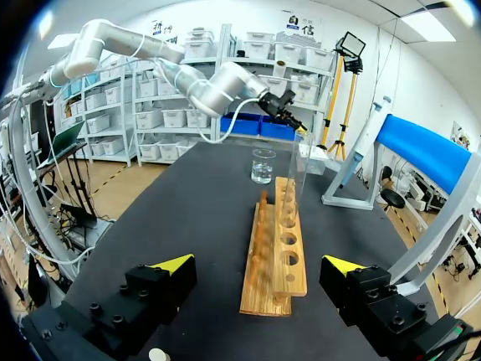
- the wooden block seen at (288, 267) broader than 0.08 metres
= No
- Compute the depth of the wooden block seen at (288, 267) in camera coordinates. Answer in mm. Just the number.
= 177
